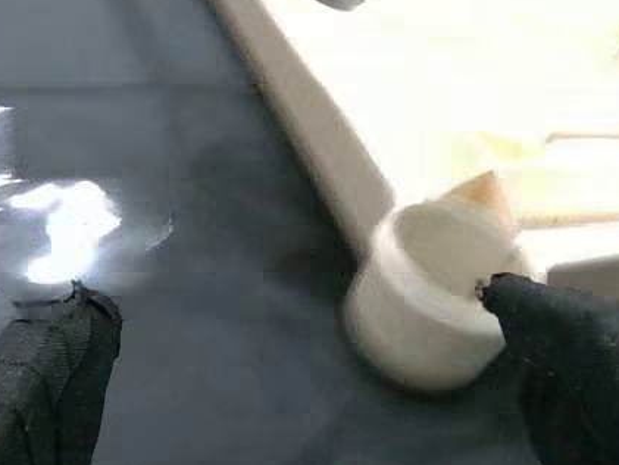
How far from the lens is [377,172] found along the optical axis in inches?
9.93

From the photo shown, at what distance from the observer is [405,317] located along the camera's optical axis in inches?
8.20

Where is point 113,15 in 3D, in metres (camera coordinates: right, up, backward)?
(-0.124, 0.137, -0.374)

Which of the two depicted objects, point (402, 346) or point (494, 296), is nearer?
point (494, 296)

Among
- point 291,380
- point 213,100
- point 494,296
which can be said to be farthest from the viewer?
point 213,100

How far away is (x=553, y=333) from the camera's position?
0.283 ft

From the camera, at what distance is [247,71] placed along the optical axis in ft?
1.215

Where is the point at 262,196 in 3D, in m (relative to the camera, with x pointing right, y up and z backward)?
(-0.022, 0.017, -0.278)

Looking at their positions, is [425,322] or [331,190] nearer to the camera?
[425,322]

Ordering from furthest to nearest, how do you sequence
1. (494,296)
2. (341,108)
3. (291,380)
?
(341,108) > (291,380) > (494,296)

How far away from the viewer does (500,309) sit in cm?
10.2

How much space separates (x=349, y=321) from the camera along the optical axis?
0.234 meters

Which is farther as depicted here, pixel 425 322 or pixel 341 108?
pixel 341 108

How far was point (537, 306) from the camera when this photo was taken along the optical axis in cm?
9.2

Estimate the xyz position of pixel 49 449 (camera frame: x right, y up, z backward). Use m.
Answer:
(-0.031, -0.026, -0.070)

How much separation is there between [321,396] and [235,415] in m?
0.032

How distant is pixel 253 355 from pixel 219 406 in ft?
0.083

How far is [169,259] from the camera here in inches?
8.96

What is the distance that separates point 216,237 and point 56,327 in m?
0.170

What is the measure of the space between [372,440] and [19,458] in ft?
0.487

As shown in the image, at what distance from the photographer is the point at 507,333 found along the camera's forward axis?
99mm

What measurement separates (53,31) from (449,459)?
30.2 cm

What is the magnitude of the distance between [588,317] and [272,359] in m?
0.140
